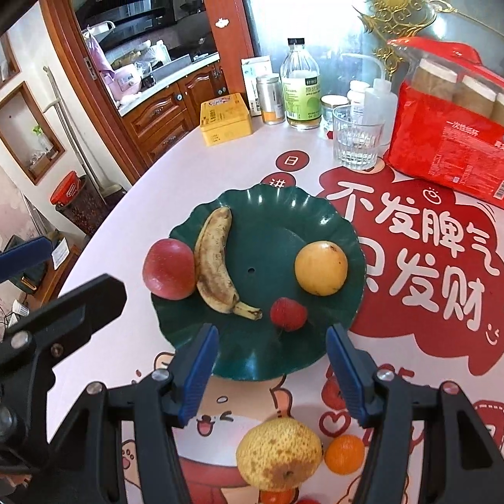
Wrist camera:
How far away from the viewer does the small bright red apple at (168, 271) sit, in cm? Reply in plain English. Roughly 21.5 centimetres.
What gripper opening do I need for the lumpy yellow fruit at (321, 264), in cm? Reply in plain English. I'd say 5.1 centimetres.
